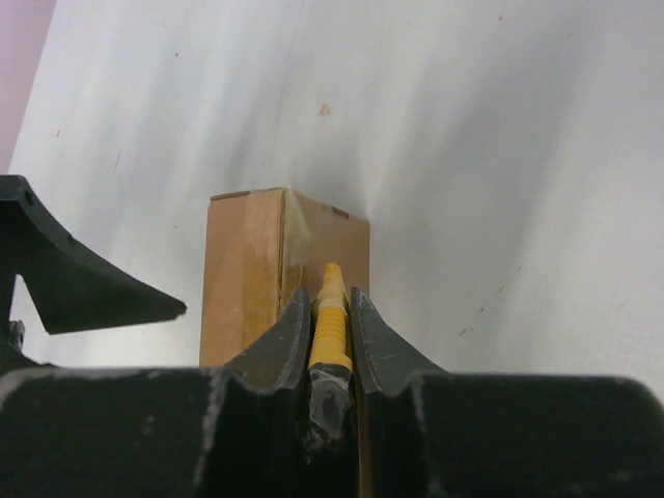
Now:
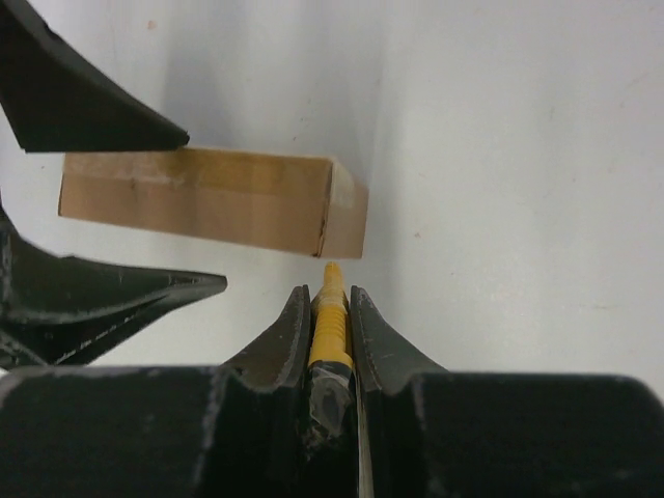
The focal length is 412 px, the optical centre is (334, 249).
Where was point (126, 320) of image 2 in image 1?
moved
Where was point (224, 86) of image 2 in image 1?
[390, 221]
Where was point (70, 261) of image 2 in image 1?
moved
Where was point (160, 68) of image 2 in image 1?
[319, 167]
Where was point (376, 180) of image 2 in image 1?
hidden
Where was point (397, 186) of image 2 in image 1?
hidden
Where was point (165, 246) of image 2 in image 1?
hidden
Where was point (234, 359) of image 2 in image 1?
on the gripper
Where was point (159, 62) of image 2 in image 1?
[320, 159]
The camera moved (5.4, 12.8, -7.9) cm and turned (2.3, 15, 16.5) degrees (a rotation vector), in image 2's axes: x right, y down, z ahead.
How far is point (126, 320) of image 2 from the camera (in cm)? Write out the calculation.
Same point in image 1: it moved, so can't triangulate
Depth: about 17.9 cm
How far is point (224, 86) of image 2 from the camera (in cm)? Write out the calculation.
Same point in image 1: (390, 221)
Lens distortion: small
With the camera's turn undone = (390, 221) rotated by (-2.3, -15, -16.5) degrees = (275, 238)
Parallax in y = 238 - 86 = 152 px
Pixels from centre = 238 - 249 = -11 px
Depth = (focal length * move down - pixels from centre * move ahead) / parallax = (412 * 12.8 - (-11) * (-7.9)) / 152 = (5273.6 - 86.9) / 152 = 5186.7 / 152 = 34.1 cm
